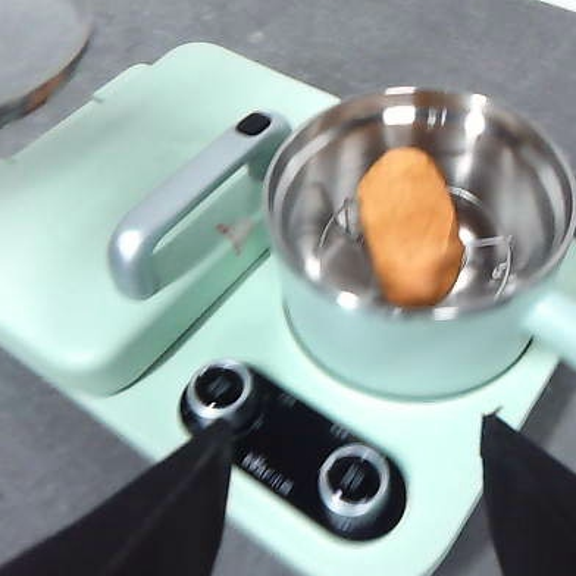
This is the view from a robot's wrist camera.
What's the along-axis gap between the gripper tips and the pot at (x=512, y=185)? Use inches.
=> It's 9.5 in.
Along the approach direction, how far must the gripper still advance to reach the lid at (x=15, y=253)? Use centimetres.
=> Around 25.8 cm forward.
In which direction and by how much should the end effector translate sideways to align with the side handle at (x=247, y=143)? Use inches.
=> About 2.3 in left, I think.
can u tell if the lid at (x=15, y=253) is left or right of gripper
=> The lid at (x=15, y=253)? left.
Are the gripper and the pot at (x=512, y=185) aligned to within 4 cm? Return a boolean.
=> false
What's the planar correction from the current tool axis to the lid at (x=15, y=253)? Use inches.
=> The gripper should go 7.6 in left and 2.0 in down.
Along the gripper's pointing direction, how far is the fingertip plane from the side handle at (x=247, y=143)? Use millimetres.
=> 270 mm in the pointing direction.
